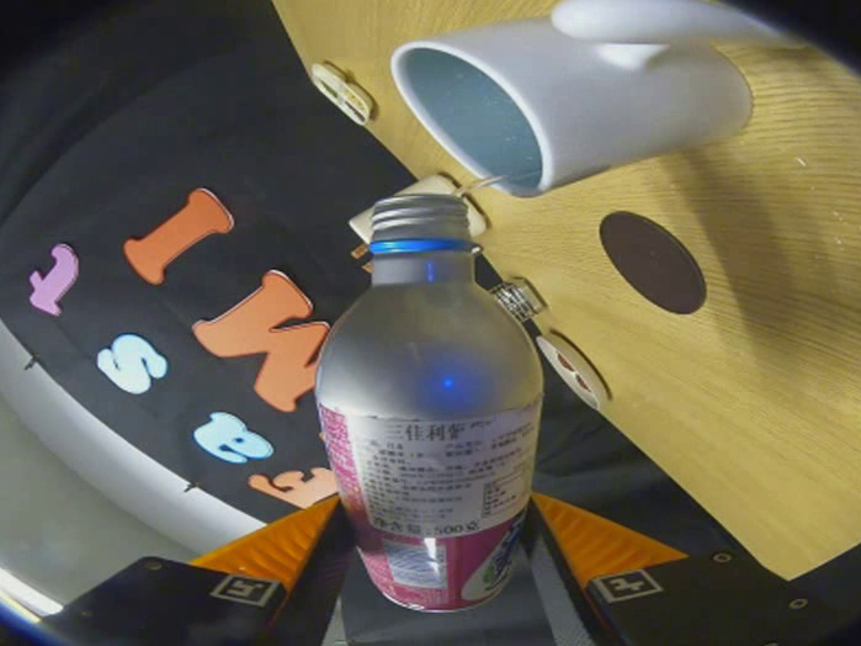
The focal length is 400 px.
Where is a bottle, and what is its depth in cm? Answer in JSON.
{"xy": [429, 404], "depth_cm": 8.9}
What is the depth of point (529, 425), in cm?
10.2
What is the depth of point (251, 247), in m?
0.66
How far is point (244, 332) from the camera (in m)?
0.74
